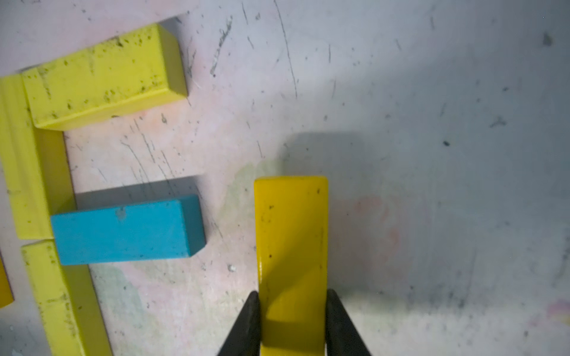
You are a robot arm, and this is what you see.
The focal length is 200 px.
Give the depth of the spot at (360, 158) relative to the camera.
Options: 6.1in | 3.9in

3.9in

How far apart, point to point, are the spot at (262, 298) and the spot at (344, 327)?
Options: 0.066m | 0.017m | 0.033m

0.033m

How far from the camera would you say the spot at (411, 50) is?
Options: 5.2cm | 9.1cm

9.1cm

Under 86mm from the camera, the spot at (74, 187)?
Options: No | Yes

No

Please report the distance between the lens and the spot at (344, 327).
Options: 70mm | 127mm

70mm

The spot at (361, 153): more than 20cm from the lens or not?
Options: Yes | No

No

